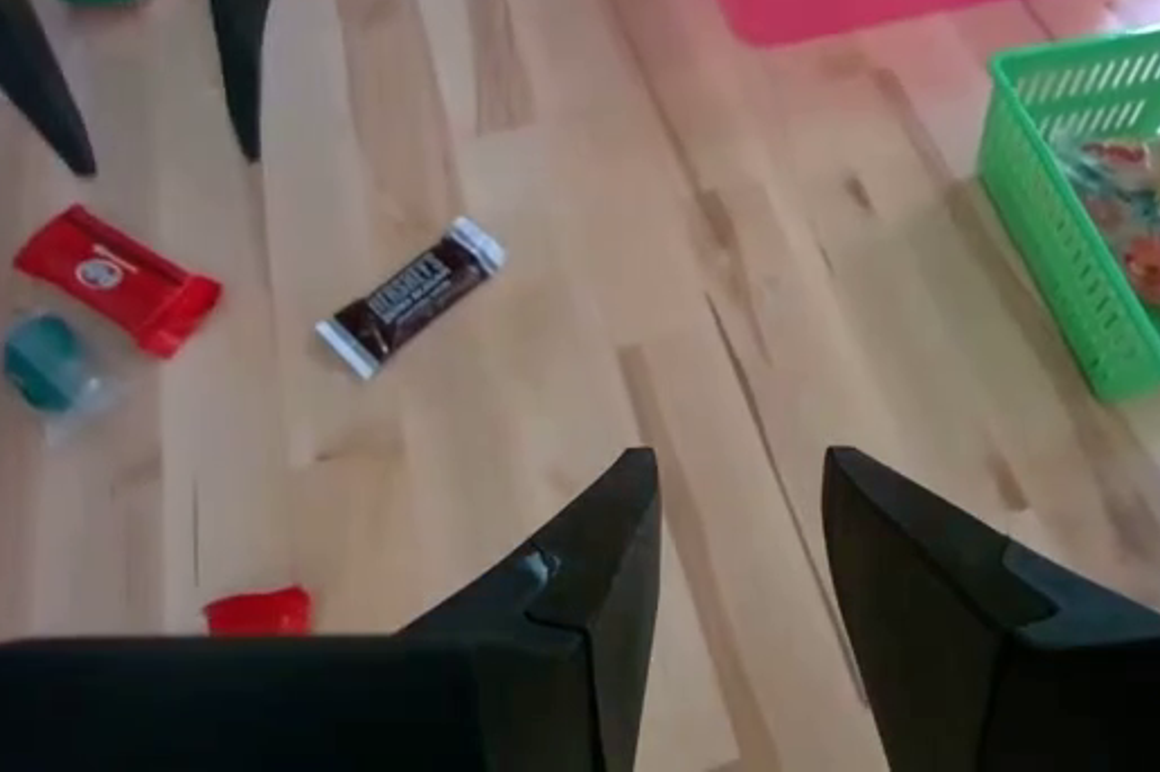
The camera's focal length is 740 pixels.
**After mirroring the image left-to-right, is the red wrapper at (79,255) on the left or right side?
(A) right
(B) left**
(A) right

**If the centre marker had to be moved to sit on the red wrapper at (79,255), should the marker go right or left?
(A) right
(B) left**
(B) left

